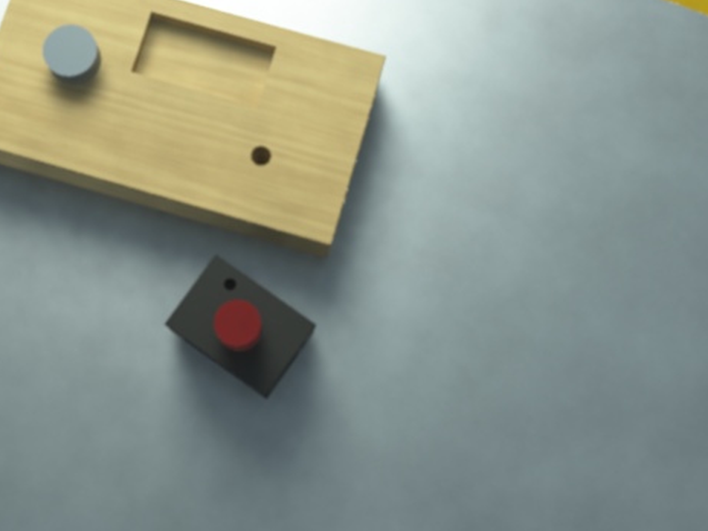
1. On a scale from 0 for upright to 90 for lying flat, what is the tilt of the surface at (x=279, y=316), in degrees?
90°
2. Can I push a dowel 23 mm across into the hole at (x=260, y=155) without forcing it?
Nope
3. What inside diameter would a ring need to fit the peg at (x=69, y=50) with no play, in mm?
30 mm
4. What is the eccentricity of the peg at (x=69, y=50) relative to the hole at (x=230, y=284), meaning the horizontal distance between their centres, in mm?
159 mm
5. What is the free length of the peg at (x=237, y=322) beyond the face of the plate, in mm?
27 mm
